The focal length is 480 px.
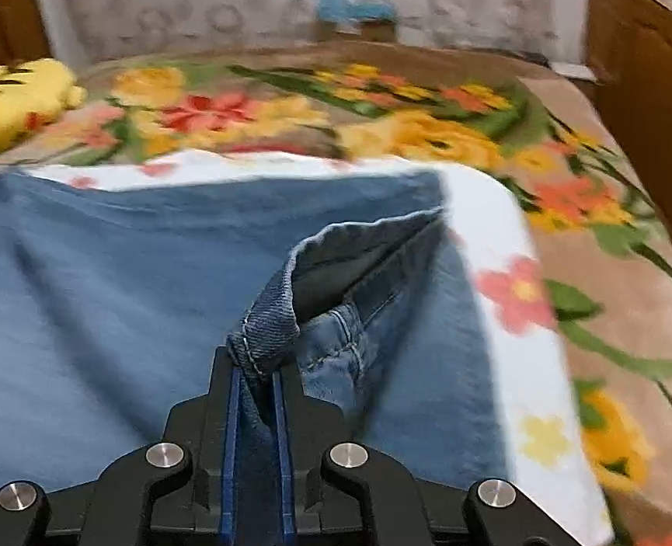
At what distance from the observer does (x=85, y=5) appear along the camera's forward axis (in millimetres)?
1651

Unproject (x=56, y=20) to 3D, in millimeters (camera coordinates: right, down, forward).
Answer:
(-1243, -1158, 1687)

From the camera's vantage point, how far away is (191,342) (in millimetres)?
204

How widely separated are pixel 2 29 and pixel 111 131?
497 millimetres

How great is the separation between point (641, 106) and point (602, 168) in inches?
33.07

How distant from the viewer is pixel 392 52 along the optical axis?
121.2cm

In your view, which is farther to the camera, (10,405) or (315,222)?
(315,222)

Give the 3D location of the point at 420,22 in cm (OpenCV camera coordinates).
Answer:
(37.2, -98.3, 171.2)

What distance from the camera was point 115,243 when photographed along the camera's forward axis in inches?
9.79

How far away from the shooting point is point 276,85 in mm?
1072

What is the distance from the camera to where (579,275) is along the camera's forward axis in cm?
59.6

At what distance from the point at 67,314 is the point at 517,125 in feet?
3.092

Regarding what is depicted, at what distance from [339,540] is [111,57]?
2.277m

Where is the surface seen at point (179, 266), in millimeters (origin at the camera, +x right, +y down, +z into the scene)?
(-82, -3, 242)

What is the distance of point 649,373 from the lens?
1.487ft

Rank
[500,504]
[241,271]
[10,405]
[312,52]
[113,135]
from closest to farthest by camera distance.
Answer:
[500,504] < [10,405] < [241,271] < [113,135] < [312,52]

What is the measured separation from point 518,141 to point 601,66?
114.4 cm

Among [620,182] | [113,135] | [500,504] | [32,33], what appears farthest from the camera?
[32,33]

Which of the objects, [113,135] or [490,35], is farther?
[490,35]

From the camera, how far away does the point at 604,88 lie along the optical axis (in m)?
1.573

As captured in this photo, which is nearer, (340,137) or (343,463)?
(343,463)

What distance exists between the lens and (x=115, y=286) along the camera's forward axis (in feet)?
0.734

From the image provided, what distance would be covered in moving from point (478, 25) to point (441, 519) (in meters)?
1.987
